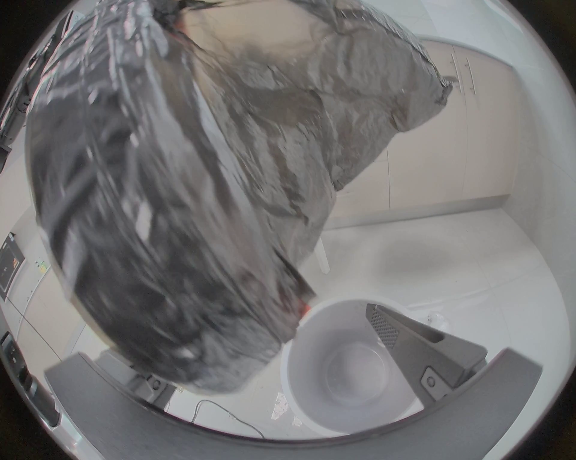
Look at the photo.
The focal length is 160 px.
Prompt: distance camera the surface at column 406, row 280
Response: 45.5 cm

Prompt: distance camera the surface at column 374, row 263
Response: 57.0 cm

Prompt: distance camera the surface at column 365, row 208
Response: 65.0 cm

